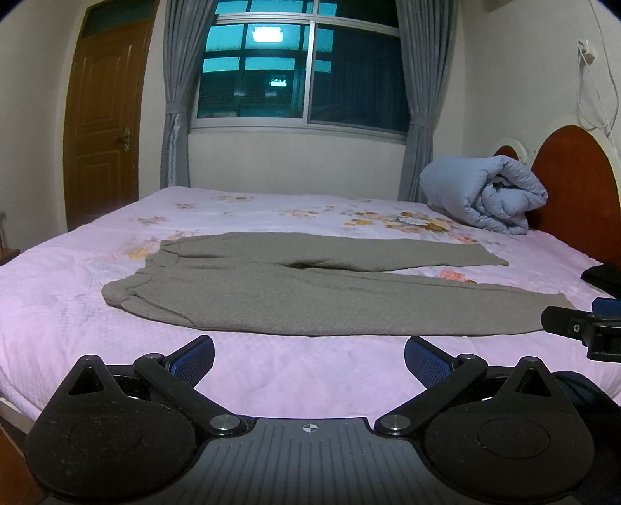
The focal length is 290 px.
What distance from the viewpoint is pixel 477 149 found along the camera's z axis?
1.746 m

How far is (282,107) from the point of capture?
6.143ft

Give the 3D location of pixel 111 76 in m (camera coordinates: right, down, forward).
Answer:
(-1.588, -1.532, 1.480)

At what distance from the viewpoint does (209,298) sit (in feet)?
1.276

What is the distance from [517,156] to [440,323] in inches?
58.87

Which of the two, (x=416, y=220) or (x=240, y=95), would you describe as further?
(x=240, y=95)

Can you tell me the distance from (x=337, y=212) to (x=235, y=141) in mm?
1217

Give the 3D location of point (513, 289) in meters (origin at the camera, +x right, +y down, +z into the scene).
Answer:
(0.424, 0.041, 0.502)

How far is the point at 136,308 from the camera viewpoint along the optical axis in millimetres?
339

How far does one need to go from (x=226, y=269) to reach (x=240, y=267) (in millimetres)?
25

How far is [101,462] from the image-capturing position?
1.49 inches

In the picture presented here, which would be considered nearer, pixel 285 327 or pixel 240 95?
pixel 285 327

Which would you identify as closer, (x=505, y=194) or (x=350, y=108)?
(x=505, y=194)

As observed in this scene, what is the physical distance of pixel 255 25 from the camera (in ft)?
5.223

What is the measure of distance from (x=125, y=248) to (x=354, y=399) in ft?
2.063

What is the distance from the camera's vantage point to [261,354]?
302 mm

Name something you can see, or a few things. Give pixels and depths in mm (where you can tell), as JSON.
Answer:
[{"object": "wooden door", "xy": [105, 124], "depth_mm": 1637}, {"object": "headboard", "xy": [575, 179]}]

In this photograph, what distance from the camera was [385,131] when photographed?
1.943 meters
